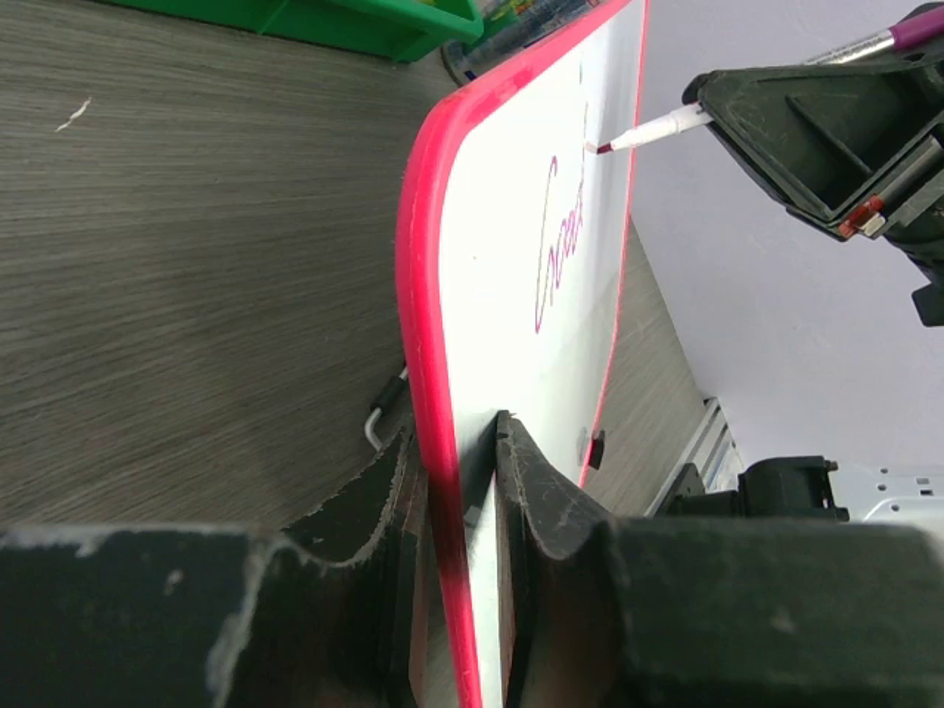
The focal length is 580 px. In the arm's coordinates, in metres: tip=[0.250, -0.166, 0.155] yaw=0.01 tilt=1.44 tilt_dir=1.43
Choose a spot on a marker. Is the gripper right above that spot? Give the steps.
Marker: at (922, 28)
Going straight down, the gripper lands at: (201, 516)
Gap right in the image ~ 0.134 m
Gap up in the image ~ 0.181 m
Image right, in the arm's axes = (cos(yaw), sin(yaw)) = (cos(0.01), sin(0.01)) = (1.000, 0.010)
Image up, in the arm's axes = (-sin(yaw), cos(yaw)) = (-0.010, 1.000)
Move = gap right * image right + gap up * image up = 0.134 * (1.000, 0.010) + 0.181 * (-0.010, 1.000) = (0.132, 0.182) m
Goal = tip + move = (0.250, -0.166) + (0.132, 0.182) = (0.382, 0.016) m
Length of the move = sqrt(0.132**2 + 0.182**2) = 0.225 m
Lined up (within 0.02 m)? 0.225 >= 0.02, so no
